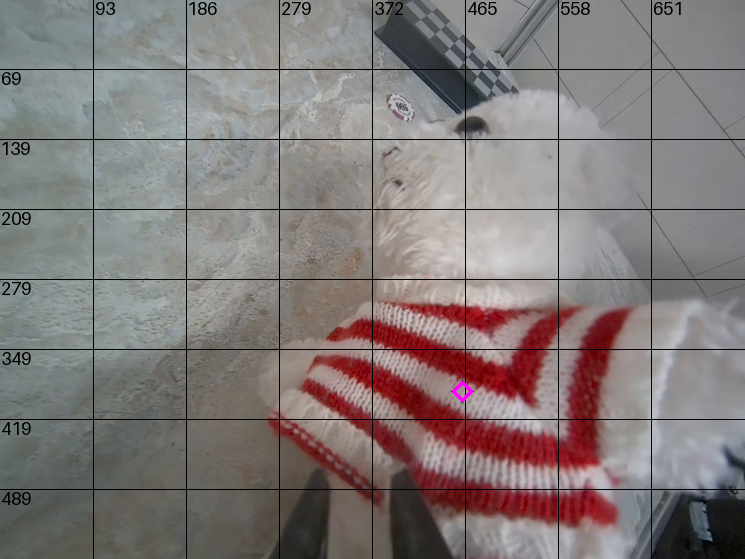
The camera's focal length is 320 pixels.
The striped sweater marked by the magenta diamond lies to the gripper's right.
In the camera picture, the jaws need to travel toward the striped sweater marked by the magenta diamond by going up.
